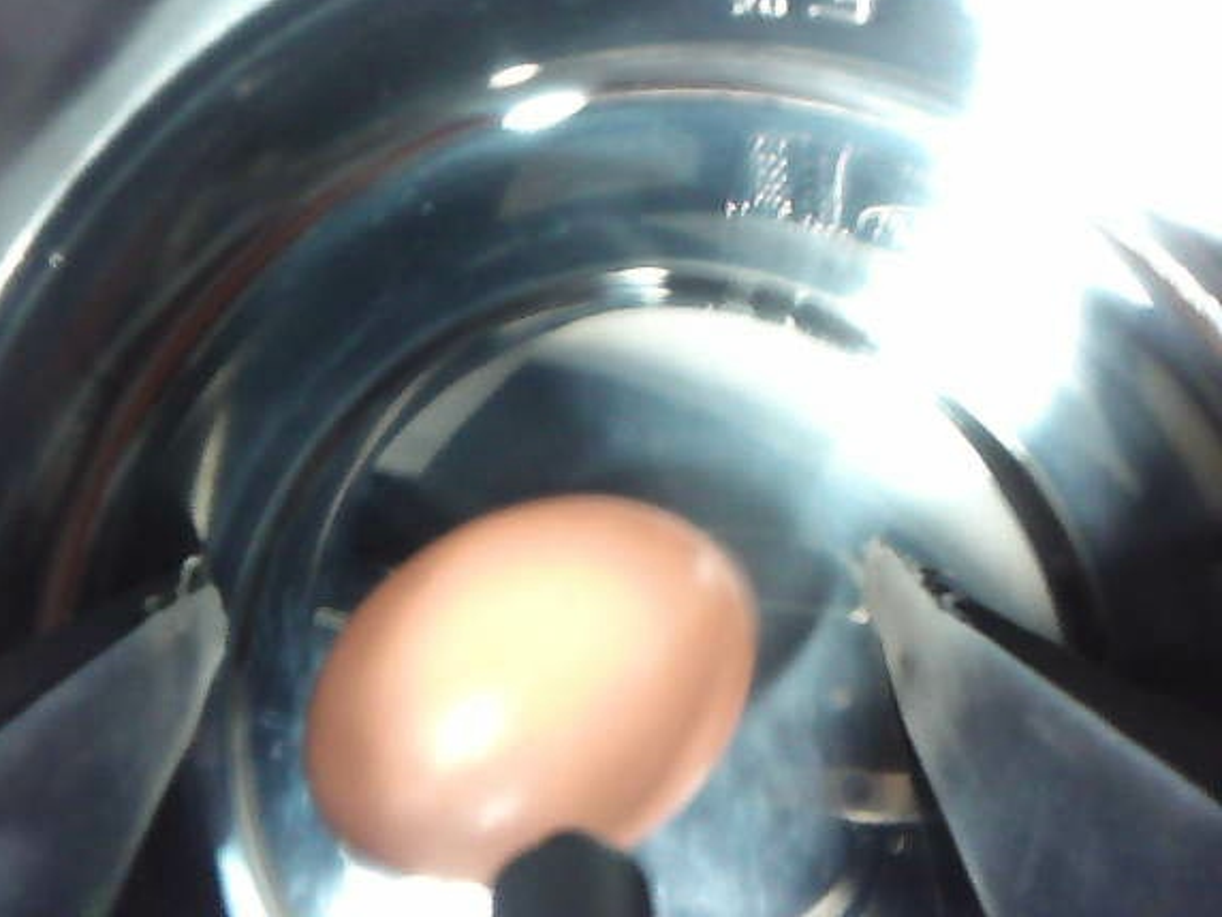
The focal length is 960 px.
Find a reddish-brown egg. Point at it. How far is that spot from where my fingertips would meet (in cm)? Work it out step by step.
Where the fingertips would meet: pixel (554, 587), depth ≈ 13.4 cm
Reddish-brown egg: pixel (533, 678), depth ≈ 10.3 cm
Ahead = object depth − fingertip depth = 10.3 − 13.4 = -3.1 cm
Right of the fingertips ≈ -0.2 cm
Down from the fingertips ≈ 0.4 cm
Distance = √(ahead² + right² + down²) = √((-3.1)² + (-0.2)² + 0.4²) = 3.1 cm
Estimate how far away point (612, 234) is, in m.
0.157
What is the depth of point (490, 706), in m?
0.101
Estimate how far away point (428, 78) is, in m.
0.125
